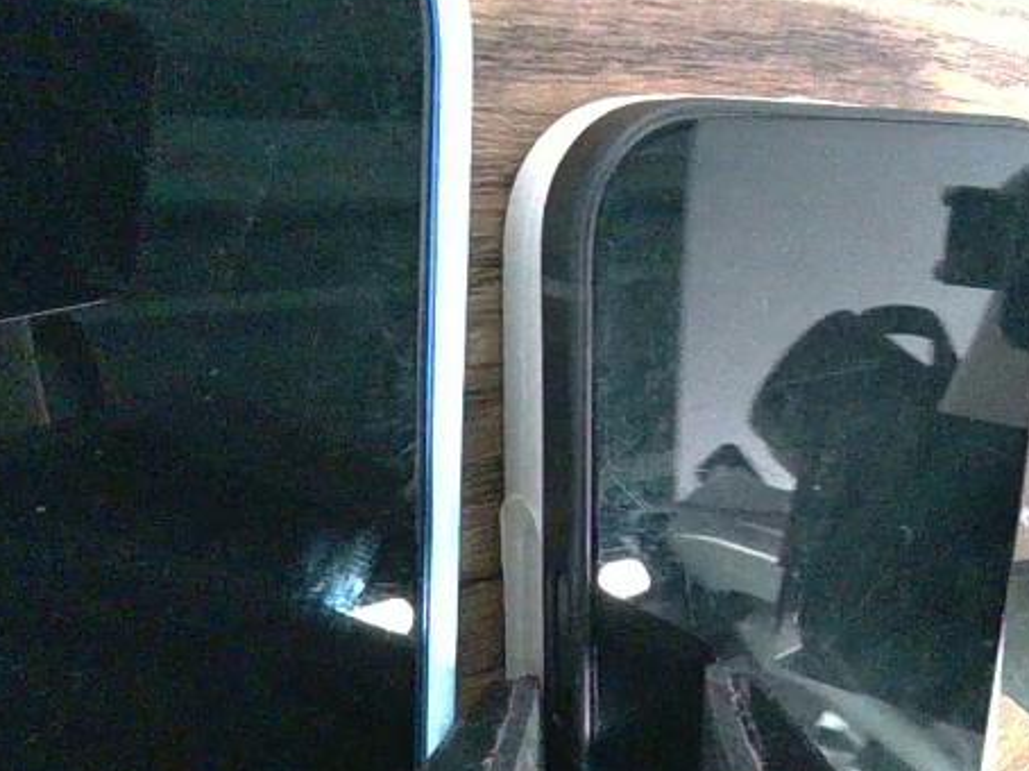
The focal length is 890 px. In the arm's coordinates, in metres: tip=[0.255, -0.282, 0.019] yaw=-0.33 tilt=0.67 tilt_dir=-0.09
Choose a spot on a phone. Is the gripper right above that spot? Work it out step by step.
Phone: pixel (776, 307)
Where the gripper would land: (622, 730)
Offset right in the picture ~ 0.016 m
Offset up in the picture ~ 0.045 m
Picture right, in the arm's axes = (cos(yaw), sin(yaw)) = (cos(-0.33), sin(-0.33)) = (0.946, -0.324)
Picture up, in the arm's axes = (-sin(yaw), cos(yaw)) = (0.324, 0.946)
Move = offset right * picture right + offset up * picture up = 0.016 * (0.946, -0.324) + 0.045 * (0.324, 0.946) = (0.030, 0.037) m
New position = tip + move = (0.255, -0.282) + (0.030, 0.037) = (0.285, -0.245) m
Distance to move = sqrt(0.030**2 + 0.037**2) = 0.048 m
Lined up (within 0.02 m)? 0.048 >= 0.02, so no
